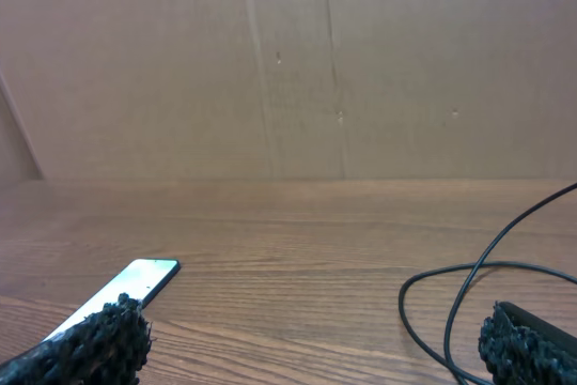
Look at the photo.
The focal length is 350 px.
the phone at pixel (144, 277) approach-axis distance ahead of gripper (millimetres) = 274
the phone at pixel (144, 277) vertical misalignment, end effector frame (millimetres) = 206 down
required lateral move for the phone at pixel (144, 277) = left
